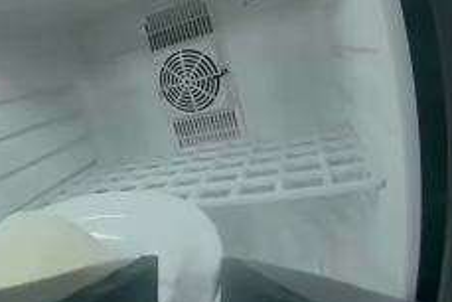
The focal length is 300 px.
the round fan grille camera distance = 37.0 centimeters
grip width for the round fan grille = 8.0 centimeters
